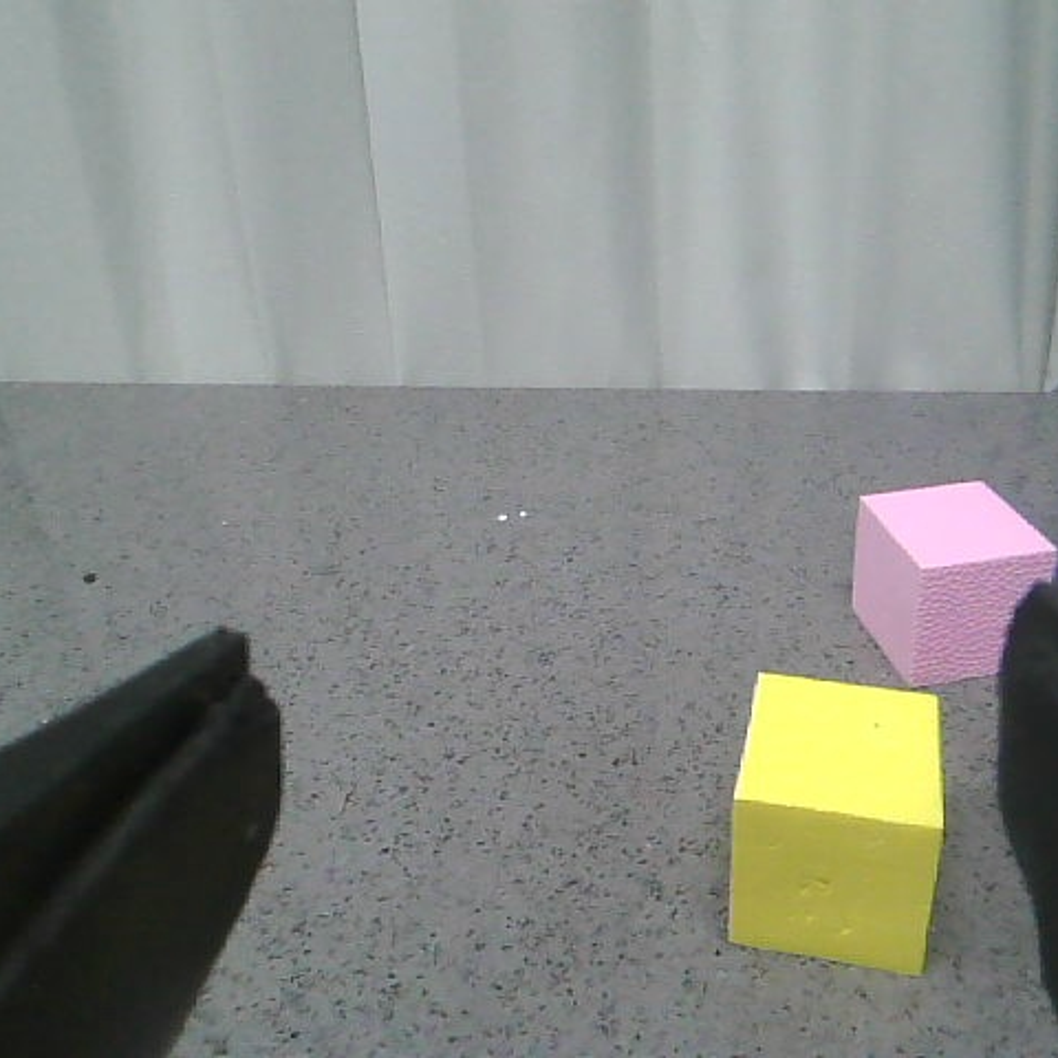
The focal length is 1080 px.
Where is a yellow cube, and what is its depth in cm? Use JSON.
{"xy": [836, 803], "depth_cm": 31.6}
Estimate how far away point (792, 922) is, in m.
0.34
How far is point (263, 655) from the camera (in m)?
0.49
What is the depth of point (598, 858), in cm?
38.0
